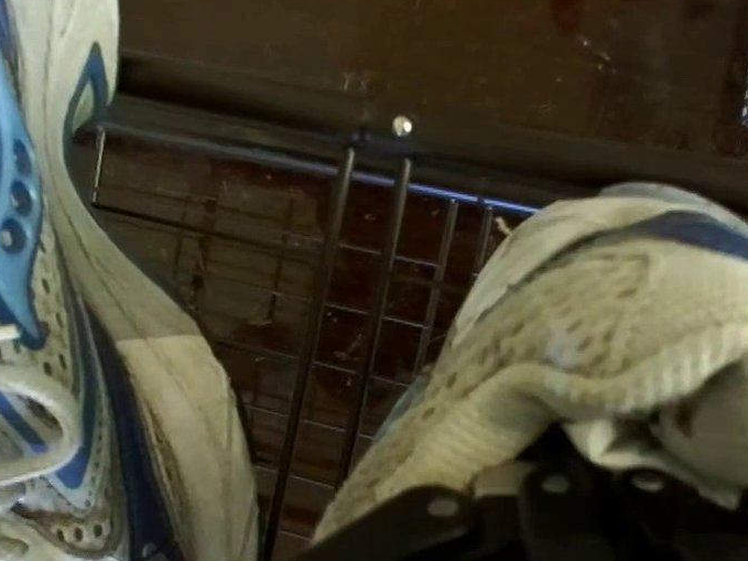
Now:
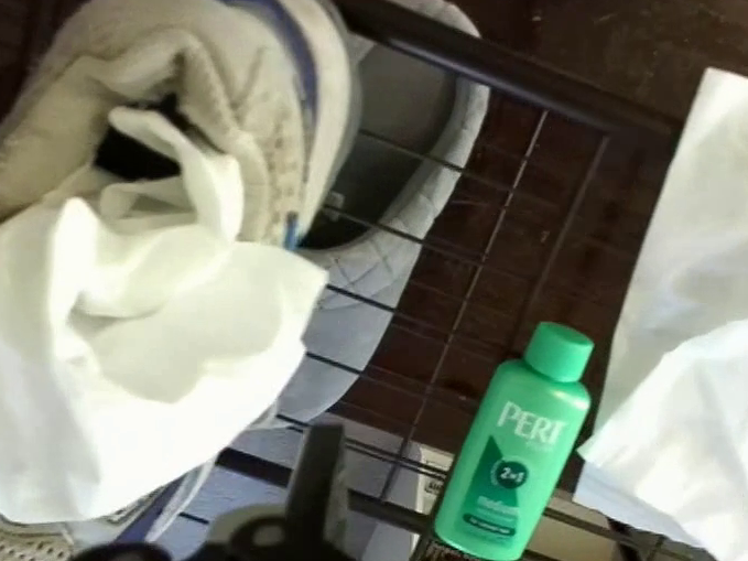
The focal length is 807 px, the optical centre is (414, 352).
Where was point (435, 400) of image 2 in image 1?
out of view
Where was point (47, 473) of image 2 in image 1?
out of view
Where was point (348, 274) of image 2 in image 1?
hidden
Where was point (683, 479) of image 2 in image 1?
out of view
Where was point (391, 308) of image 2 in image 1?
out of view
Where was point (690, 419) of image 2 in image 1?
out of view
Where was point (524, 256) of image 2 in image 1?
out of view
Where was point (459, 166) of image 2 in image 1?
out of view
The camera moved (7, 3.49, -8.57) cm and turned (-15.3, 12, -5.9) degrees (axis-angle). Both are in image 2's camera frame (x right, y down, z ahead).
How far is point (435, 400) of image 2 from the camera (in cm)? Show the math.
Match in image 1: out of view, so can't triangulate
Estimated depth ≈ 70.3 cm
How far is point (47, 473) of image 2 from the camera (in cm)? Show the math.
Match in image 1: out of view, so can't triangulate
Estimated depth ≈ 20.5 cm
